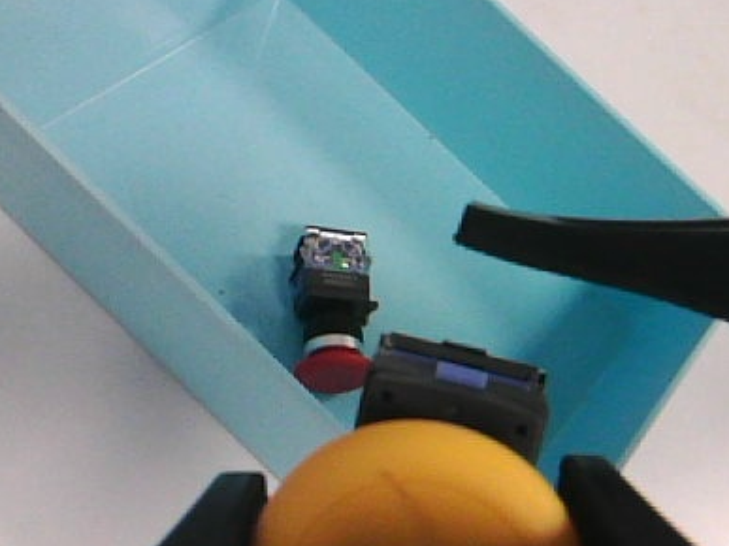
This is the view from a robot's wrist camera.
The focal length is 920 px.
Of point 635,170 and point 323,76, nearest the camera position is point 635,170.
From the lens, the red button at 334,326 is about 45.1 centimeters away.
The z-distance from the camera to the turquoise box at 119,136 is 49.1 centimeters.
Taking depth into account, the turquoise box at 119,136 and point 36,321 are 10.8 centimeters apart.
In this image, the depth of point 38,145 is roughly 37.0 centimeters.
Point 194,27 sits 52.8 centimeters from the camera.
